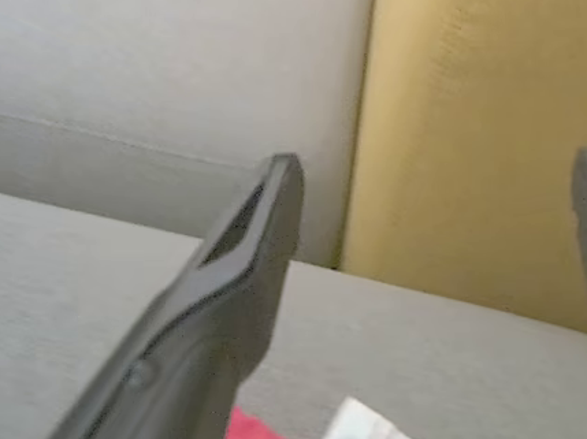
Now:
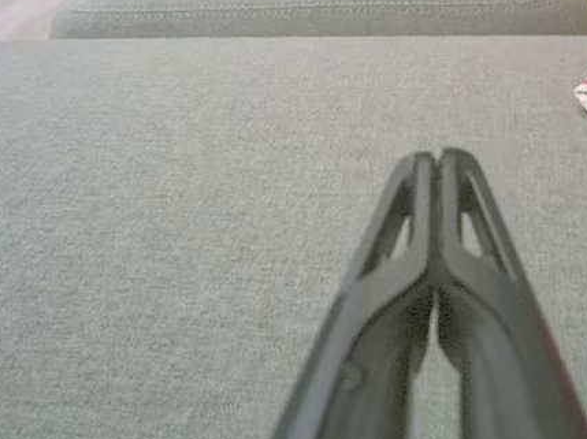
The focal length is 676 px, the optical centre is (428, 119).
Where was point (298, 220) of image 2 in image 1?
out of view
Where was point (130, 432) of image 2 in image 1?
out of view
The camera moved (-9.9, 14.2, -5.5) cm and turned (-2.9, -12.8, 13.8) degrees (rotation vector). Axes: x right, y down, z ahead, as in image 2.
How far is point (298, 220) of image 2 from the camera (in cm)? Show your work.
In image 1: out of view, so can't triangulate
Estimated depth ≈ 27.1 cm
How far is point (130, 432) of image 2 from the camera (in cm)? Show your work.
In image 1: out of view, so can't triangulate
Estimated depth ≈ 19.7 cm
